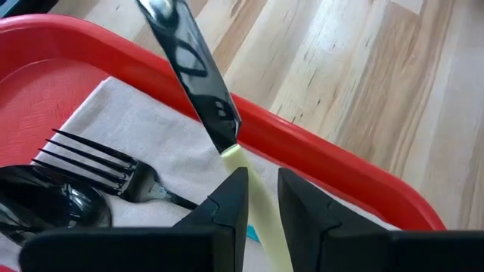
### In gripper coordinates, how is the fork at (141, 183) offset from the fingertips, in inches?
3.0 in to the left, 1.0 in down, 1.5 in forward

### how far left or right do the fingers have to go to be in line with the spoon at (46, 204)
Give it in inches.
4.6 in to the left

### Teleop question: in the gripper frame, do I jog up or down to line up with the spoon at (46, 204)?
down

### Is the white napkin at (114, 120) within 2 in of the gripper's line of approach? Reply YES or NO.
NO

